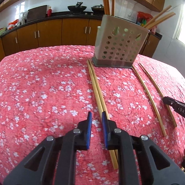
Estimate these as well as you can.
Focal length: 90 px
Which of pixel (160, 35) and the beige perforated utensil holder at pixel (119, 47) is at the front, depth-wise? The beige perforated utensil holder at pixel (119, 47) is nearer.
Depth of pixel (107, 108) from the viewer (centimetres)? Its depth is about 15.6 cm.
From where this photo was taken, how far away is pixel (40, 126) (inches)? Its depth is about 4.6 in.
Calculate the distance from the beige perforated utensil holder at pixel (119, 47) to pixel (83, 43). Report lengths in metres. Roughly 1.229 m.
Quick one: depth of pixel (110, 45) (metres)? It's 0.194 m away.
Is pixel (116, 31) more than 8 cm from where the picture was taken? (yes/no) yes
